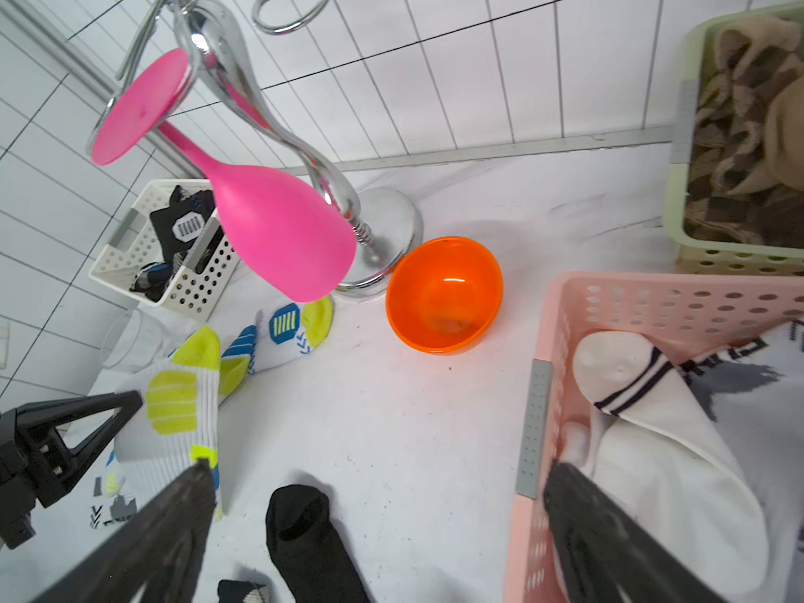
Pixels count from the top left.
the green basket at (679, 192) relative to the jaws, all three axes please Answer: Right: 21.1cm, up: 2.6cm, forward: 19.1cm
